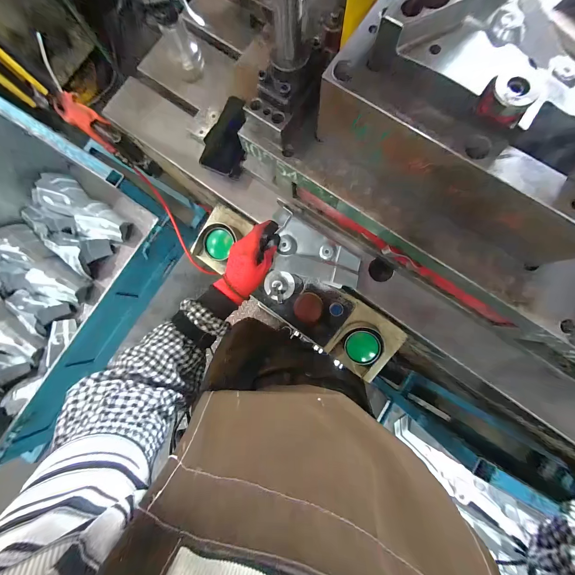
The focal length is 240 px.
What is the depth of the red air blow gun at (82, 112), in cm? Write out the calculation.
Edges: (38, 47), (134, 167)
Actual size ≈ 38.6 cm
Size in pixels = √((134 - 38)² + (167 - 47)²) = 154 px
Distance from the camera = focal length × actual size / size in pixels = 240 × 38.6 / 154 = 60.2 cm
